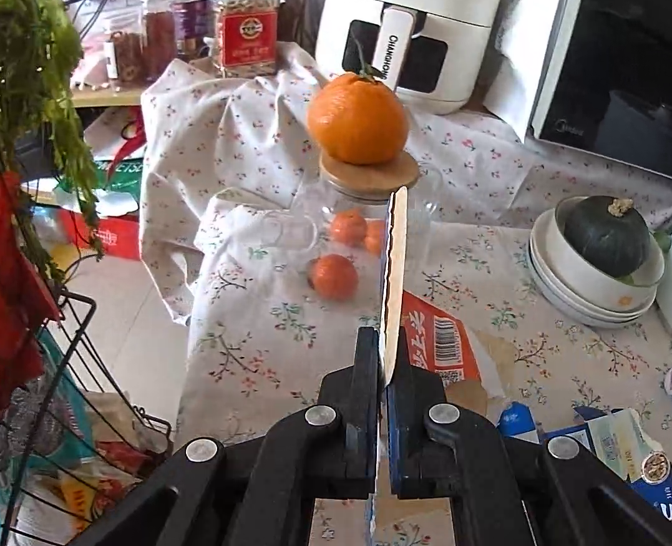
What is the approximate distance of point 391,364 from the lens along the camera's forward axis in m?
0.10

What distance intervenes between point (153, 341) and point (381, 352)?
72.6cm

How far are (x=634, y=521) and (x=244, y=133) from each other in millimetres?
532

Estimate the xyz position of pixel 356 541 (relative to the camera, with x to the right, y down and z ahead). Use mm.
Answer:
(8, 188, 220)

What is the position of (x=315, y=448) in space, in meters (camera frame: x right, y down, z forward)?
(-0.005, 0.038, 0.076)

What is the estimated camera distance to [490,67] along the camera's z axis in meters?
0.48

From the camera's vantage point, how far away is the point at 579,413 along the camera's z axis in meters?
0.29

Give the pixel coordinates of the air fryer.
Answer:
(413,1)

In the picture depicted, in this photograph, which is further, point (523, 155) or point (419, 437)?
point (523, 155)

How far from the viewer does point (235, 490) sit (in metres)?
0.07

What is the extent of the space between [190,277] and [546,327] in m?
0.57

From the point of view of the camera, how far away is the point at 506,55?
1.393ft

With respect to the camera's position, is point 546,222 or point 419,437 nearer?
point 419,437

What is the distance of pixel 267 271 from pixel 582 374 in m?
0.34

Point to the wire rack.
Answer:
[39, 382]

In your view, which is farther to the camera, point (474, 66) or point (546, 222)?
point (474, 66)

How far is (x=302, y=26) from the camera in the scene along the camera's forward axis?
20.72 inches

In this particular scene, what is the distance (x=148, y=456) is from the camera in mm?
298

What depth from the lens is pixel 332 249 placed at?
42.0 cm
